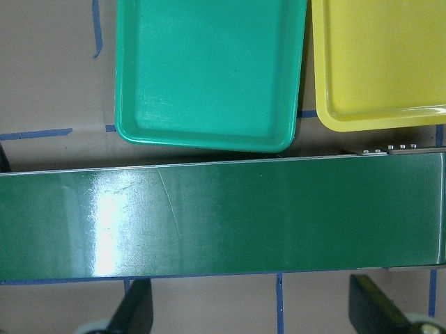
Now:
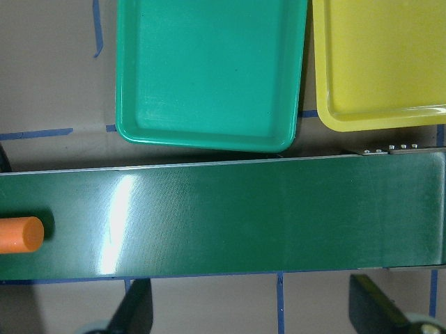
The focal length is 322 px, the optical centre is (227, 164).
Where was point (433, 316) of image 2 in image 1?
[433, 316]
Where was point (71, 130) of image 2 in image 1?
[70, 130]
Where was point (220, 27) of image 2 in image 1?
[219, 27]
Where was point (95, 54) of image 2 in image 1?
[94, 55]
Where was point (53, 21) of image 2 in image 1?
[52, 21]
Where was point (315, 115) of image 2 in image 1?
[314, 116]
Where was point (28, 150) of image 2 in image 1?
[27, 150]
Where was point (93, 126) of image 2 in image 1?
[92, 126]
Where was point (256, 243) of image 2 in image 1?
[255, 244]
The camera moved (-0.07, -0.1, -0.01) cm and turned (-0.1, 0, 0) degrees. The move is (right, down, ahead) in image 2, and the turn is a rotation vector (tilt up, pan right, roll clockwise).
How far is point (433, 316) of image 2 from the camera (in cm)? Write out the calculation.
Same point in image 1: (433, 316)
Lens distortion: small
Corrected for the turn = (433, 316) rotated by (0.1, 0, 0) degrees = (433, 315)
Parallax in y = 315 - 316 = -1 px, too small to triangulate
Depth ~ 51.0 cm
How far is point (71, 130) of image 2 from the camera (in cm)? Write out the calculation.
Same point in image 1: (70, 130)
Lens distortion: small
Corrected for the turn = (70, 130) rotated by (0.1, 0, 0) degrees = (70, 129)
Parallax in x = 70 - 71 = -1 px, too small to triangulate
Depth ~ 48.9 cm
